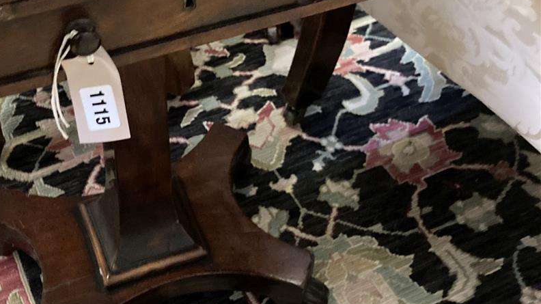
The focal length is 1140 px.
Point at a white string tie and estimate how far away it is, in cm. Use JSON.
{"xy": [54, 89], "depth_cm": 92.1}
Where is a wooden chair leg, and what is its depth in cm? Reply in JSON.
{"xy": [315, 59], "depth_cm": 141.2}
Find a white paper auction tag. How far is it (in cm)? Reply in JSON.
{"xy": [96, 97], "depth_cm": 92.7}
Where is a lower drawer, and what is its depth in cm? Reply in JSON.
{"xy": [176, 4], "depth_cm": 91.4}
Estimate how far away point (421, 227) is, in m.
1.323
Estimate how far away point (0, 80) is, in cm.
90.0
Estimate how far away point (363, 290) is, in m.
1.254
